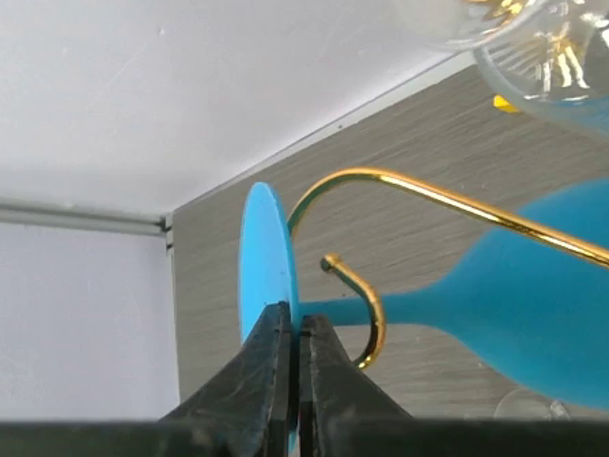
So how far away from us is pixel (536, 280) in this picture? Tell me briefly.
About 16.0cm.
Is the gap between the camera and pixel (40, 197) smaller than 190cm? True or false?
True.
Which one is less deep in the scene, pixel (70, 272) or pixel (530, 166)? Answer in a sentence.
Pixel (530, 166) is the nearer one.
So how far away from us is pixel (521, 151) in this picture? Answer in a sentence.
It's 49.1cm away.
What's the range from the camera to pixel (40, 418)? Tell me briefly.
Roughly 81.4cm.
